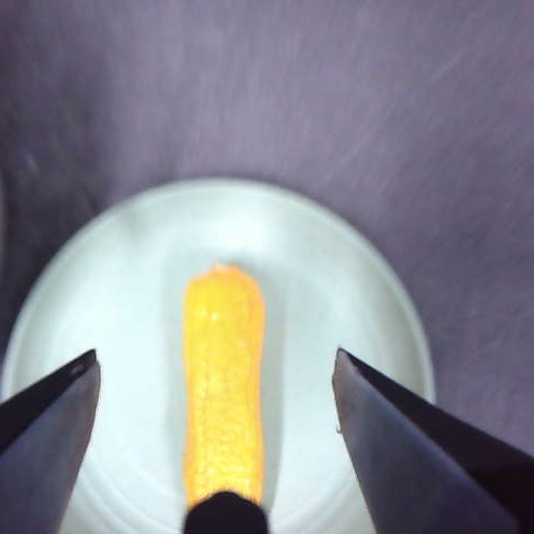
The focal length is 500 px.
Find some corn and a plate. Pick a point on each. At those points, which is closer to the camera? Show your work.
Corn: pixel (224, 378), depth ≈ 22.3 cm
Plate: pixel (355, 278), depth ≈ 25.4 cm
Depths: 22.3 < 25.4
Answer: corn
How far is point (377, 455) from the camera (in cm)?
10.5
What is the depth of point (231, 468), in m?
0.218
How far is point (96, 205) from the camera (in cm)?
28.7
